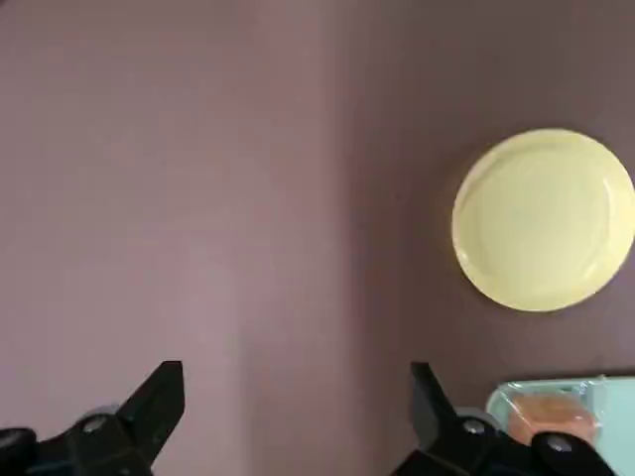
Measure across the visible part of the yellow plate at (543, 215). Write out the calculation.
Physical size ≈ 18.8 cm
Edges: (543, 130), (543, 310)
Size in pixels = 310 − 130 = 180 px
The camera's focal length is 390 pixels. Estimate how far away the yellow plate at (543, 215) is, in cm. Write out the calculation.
Depth = focal length × physical size ÷ size in pixels = 390 × 18.8 ÷ 180 = 40.7 cm
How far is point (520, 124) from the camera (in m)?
0.396
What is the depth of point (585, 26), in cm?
38.1
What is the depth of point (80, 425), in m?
0.096
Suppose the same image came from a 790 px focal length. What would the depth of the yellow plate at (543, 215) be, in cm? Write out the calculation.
Depth = focal length × physical size ÷ size in pixels = 790 × 18.8 ÷ 180 = 82.5 cm
